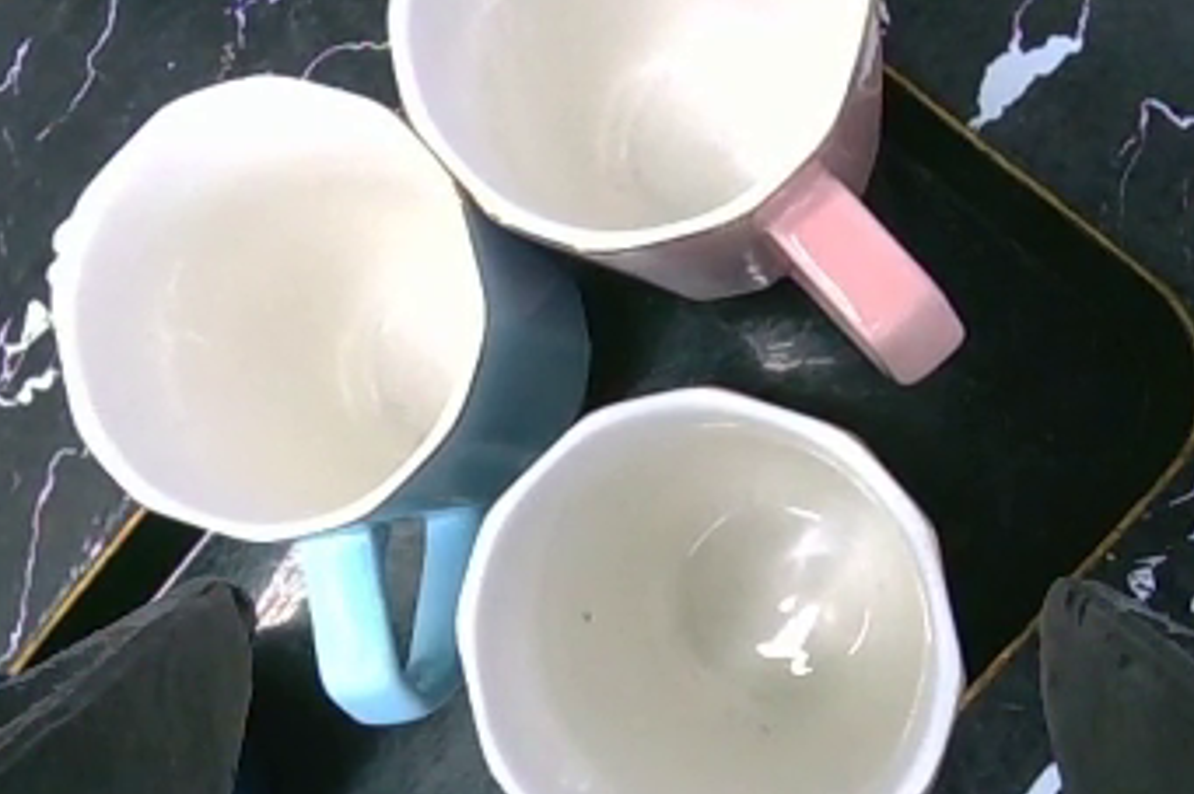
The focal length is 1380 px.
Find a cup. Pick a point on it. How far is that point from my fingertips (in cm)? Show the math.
Where the fingertips would meet: pixel (648, 624), depth: about 14.9 cm
Cup: pixel (632, 12), depth: about 29.7 cm
Forward = object depth - fingertip depth = 29.7 - 14.9 = 14.8 cm
Right of the fingertips: about -0.5 cm
Down from the fingertips: about -11.3 cm
Straight-line distance = sqrt(forward^2 + right^2 + down^2) = sqrt(14.8^2 + (-0.5)^2 + (-11.3)^2) = 18.6 cm
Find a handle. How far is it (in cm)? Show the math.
Pixel: (842, 253)
Edge pixels: (788, 197), (941, 361)
Apparent span = sqrt((941 - 788)^2 + (361 - 197)^2) = 224 px
Real span: about 3.9 cm
Depth = focal length * real span / apparent span = 1380 * 3.9 / 224 = 24.0 cm
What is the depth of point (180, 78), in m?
0.375
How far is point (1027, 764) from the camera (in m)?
0.323
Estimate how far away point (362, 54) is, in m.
0.364
